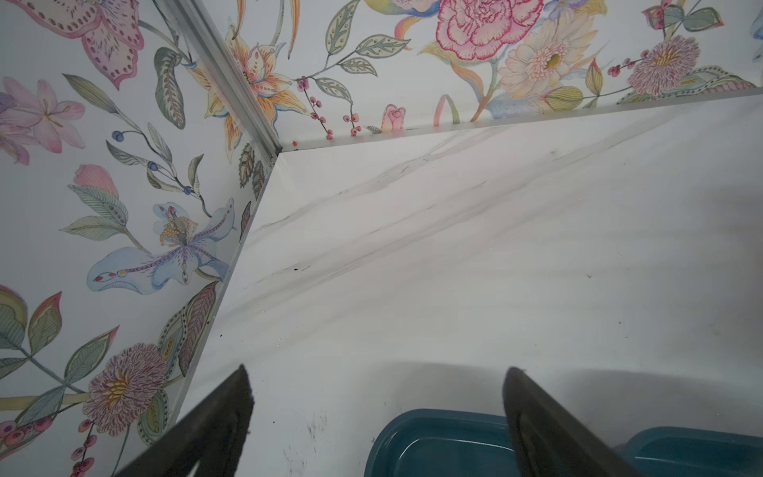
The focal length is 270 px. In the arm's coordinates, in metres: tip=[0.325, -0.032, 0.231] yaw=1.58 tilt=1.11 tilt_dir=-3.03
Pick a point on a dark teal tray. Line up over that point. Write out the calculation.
Dark teal tray: pixel (433, 443)
Spot straight below the gripper: (411, 418)
Offset right in the image: about 0.015 m
Offset up in the image: about -0.016 m
Image right, in the arm's axes = (cos(yaw), sin(yaw)) = (cos(1.58), sin(1.58)) = (-0.009, 1.000)
Image up, in the arm's axes = (-sin(yaw), cos(yaw)) = (-1.000, -0.009)
Move = offset right * image right + offset up * image up = 0.015 * (-0.009, 1.000) + (-0.016) * (-1.000, -0.009) = (0.016, 0.015) m
New position = tip + move = (0.325, -0.032) + (0.016, 0.015) = (0.341, -0.017) m
Distance to move = sqrt(0.016^2 + 0.015^2) = 0.022 m
Lined up already (within 0.02 m)? 0.022 >= 0.02, so no
